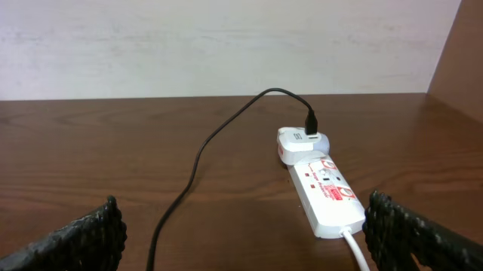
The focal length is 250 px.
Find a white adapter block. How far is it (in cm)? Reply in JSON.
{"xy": [333, 206], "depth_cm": 27.5}
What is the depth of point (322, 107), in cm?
56.0
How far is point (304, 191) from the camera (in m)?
0.302
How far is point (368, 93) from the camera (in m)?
0.627
